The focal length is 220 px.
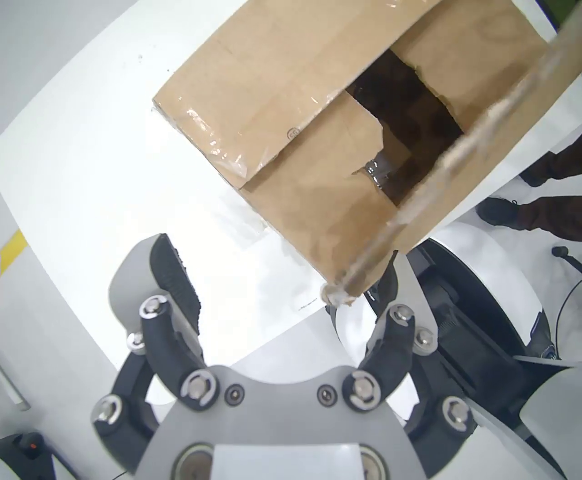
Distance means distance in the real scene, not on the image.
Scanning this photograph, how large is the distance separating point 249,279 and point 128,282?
0.275m

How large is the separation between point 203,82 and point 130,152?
25.0cm

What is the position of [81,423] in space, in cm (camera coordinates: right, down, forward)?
(-112.8, 100.8, 107.3)

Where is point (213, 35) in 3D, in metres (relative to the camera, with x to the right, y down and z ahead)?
(-0.060, -0.175, 0.172)

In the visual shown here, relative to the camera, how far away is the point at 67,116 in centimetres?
34.1

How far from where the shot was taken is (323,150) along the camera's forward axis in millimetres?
177

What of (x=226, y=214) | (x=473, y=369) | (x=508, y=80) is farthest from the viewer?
(x=473, y=369)

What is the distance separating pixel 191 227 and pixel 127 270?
282 mm

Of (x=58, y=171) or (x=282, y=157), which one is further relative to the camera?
(x=58, y=171)

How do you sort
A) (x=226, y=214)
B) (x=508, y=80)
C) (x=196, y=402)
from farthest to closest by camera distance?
(x=226, y=214)
(x=508, y=80)
(x=196, y=402)

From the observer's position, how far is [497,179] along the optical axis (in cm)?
34.1

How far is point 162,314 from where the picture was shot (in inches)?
2.93

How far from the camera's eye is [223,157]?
17.6 centimetres

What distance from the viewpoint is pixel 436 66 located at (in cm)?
17.5

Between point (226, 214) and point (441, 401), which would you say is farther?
point (226, 214)

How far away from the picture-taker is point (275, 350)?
1.006 meters

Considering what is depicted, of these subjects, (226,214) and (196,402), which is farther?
(226,214)

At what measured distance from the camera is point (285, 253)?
1.141 ft

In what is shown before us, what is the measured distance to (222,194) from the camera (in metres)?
0.344

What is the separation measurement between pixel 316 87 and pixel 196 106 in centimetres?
10.0

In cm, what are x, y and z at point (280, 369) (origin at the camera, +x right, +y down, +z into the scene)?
(-1.3, 59.1, 100.1)

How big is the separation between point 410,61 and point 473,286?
0.702 m

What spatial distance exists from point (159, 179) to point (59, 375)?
1.480 metres
